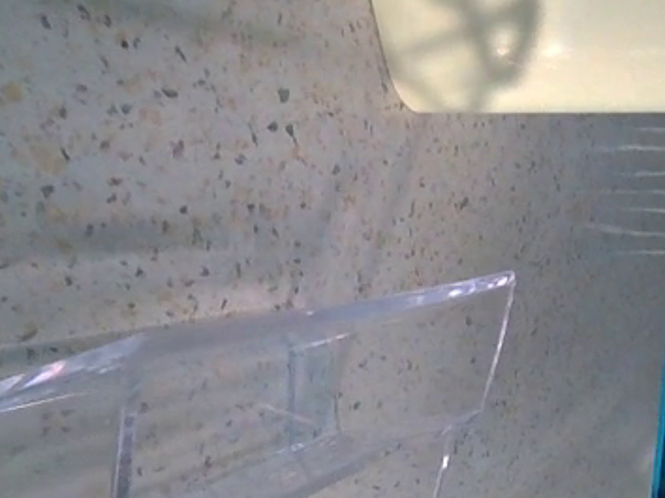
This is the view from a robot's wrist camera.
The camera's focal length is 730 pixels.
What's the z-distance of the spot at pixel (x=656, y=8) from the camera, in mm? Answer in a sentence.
The distance between the lens and the spot at pixel (x=656, y=8) is 178 millimeters.
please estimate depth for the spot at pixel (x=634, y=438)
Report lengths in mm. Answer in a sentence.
The spot at pixel (x=634, y=438) sits 541 millimeters from the camera.
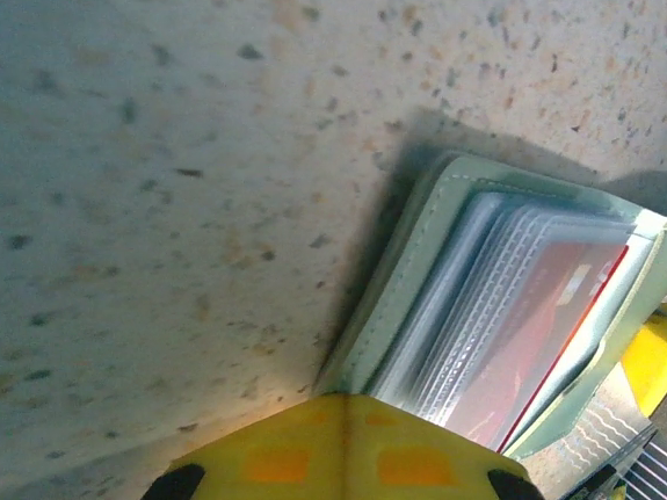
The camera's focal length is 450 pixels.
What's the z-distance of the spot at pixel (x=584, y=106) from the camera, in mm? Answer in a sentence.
The distance between the lens and the spot at pixel (x=584, y=106) is 97 millimeters.
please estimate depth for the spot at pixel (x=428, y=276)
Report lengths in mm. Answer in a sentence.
The spot at pixel (x=428, y=276) sits 85 millimeters from the camera.
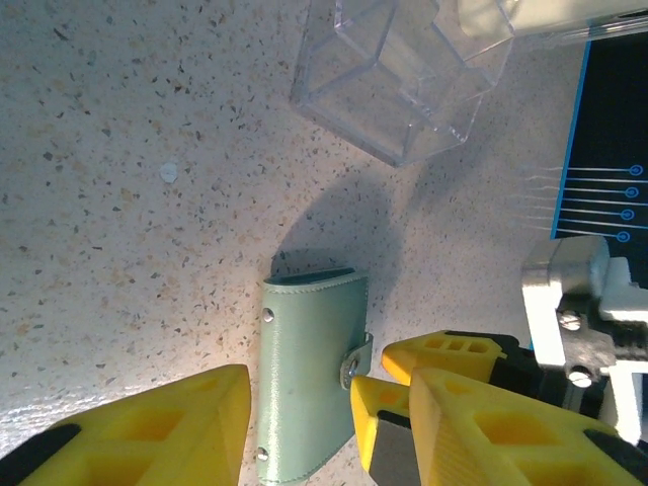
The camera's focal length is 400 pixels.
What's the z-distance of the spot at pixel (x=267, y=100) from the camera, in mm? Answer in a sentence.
The distance between the lens and the spot at pixel (x=267, y=100) is 183 millimeters.
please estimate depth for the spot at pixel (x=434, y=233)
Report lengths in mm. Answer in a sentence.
The spot at pixel (x=434, y=233) sits 328 millimeters from the camera.
